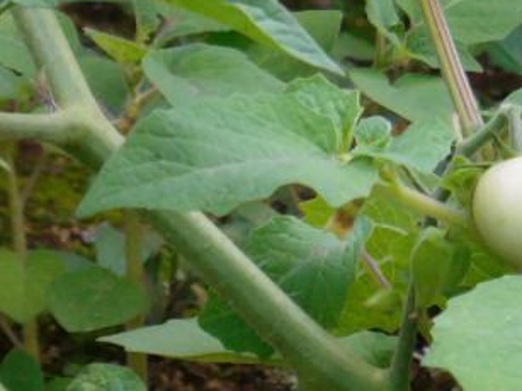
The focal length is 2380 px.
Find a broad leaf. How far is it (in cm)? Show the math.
Position in the image: (235, 153)
Edge pixels: (92, 184), (354, 116)
Size in the image = sqrt((354 - 92)^2 + (184 - 116)^2) = 271 px
True size ≈ 6.7 cm
Depth = focal length * true size / size in the image = 2380 * 6.7 / 271 = 58.8 cm
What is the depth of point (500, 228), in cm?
59.3
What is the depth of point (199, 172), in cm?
58.0
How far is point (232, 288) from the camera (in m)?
0.642
